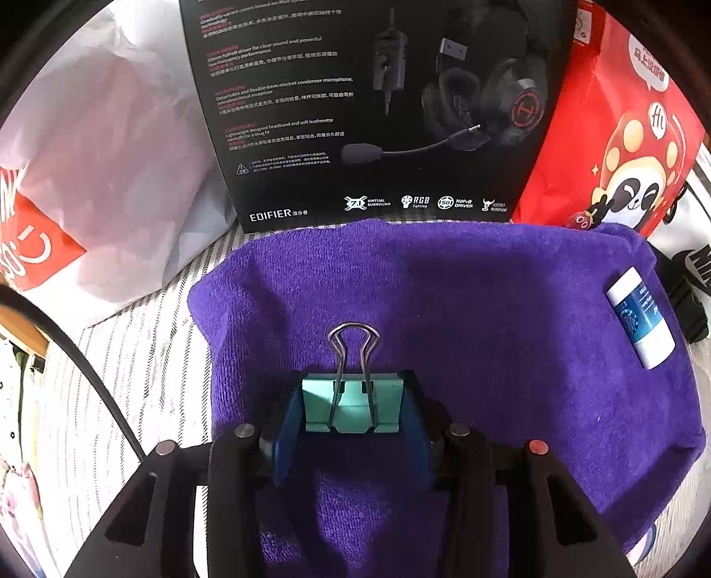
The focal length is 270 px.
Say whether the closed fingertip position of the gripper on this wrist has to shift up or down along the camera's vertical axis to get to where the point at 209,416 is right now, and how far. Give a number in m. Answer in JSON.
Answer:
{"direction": "down", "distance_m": 0.022}

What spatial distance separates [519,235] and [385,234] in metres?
0.08

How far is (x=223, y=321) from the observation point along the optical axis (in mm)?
110

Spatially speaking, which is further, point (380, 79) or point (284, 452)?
point (380, 79)

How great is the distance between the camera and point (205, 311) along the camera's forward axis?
4.61 inches

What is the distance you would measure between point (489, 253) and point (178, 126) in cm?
18.8

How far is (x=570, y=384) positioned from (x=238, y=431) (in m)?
0.17

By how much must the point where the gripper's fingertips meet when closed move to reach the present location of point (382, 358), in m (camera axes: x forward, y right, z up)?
(0.001, 0.015, 0.010)

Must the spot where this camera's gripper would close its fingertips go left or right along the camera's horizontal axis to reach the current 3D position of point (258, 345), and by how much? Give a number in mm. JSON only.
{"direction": "left", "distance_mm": 40}

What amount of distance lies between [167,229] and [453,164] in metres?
0.18

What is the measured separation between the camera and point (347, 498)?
99 millimetres

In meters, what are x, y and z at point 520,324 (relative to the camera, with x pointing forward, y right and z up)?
(0.138, 0.099, -0.009)

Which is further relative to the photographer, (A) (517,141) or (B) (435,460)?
(A) (517,141)

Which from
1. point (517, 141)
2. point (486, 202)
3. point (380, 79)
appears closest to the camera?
point (380, 79)

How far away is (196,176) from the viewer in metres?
0.13

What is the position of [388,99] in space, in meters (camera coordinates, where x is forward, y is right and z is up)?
(0.109, 0.019, 0.107)

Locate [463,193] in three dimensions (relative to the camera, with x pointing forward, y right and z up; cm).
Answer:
(16.5, 7.7, 7.9)

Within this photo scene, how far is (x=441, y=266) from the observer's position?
0.14 meters

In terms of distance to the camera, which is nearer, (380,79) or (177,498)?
(177,498)

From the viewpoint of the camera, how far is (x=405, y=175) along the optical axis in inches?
5.99

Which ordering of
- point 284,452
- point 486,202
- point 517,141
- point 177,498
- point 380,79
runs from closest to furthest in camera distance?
1. point 177,498
2. point 284,452
3. point 380,79
4. point 517,141
5. point 486,202

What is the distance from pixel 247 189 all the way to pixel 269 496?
163 mm

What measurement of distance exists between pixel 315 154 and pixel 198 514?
0.21 metres

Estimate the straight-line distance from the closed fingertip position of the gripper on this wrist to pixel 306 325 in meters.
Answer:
0.03

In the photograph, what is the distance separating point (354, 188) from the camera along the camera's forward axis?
0.520 ft

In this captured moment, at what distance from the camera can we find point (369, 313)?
0.14m

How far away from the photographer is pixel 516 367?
126mm
